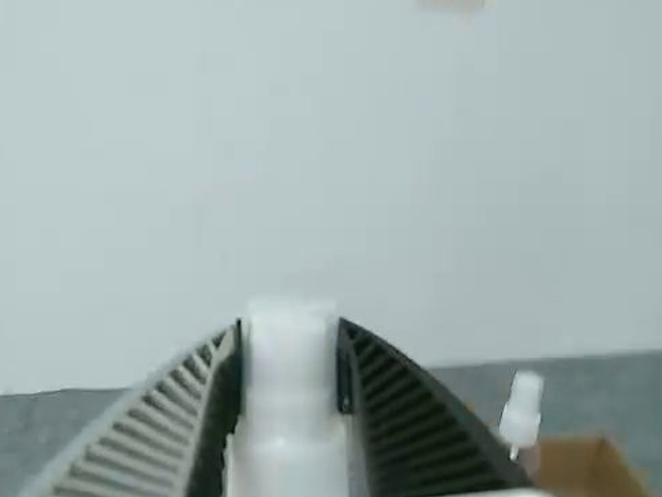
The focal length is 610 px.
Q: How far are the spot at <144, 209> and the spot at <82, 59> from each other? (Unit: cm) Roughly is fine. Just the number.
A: 15
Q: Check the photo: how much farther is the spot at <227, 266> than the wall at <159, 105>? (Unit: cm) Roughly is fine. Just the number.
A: 11
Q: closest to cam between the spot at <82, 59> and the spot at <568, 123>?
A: spot at <82, 59>
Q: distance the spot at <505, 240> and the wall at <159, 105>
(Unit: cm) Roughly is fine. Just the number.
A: 41
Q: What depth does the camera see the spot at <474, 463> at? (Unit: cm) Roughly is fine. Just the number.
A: 8
